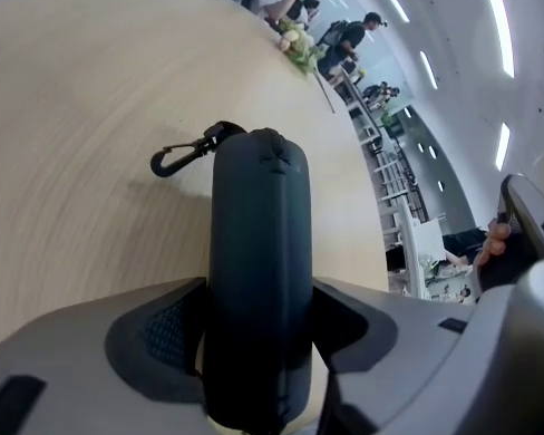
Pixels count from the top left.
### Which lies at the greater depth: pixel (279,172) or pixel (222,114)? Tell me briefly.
Seen from the camera, of pixel (279,172) and pixel (222,114) the further one is pixel (222,114).

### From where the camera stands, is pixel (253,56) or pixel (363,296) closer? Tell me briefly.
Of pixel (253,56) and pixel (363,296), the shallower in depth is pixel (363,296).

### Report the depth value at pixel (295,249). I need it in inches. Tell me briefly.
The depth of pixel (295,249) is 3.6 inches.

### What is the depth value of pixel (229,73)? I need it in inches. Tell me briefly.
In camera coordinates, pixel (229,73) has a depth of 6.9 inches.

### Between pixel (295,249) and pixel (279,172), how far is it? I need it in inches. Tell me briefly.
Between pixel (279,172) and pixel (295,249), the distance is 1.7 inches.

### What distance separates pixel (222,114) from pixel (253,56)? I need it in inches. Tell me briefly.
Straight-line distance, pixel (222,114) to pixel (253,56): 8.6 inches.

